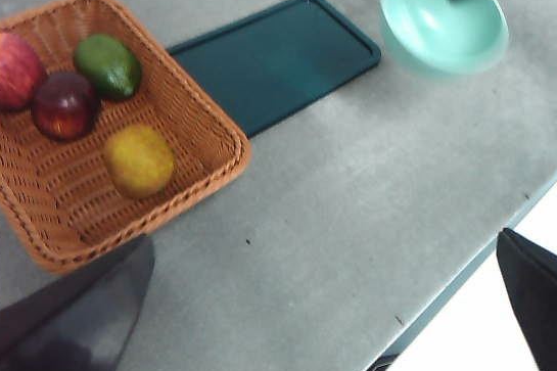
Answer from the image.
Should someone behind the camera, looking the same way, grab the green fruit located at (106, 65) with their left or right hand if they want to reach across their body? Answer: right
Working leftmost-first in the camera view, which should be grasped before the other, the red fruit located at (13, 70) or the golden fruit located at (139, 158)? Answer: the red fruit
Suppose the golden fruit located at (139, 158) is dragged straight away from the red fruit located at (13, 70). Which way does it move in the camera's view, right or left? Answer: right
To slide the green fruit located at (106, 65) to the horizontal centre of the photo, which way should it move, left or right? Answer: right
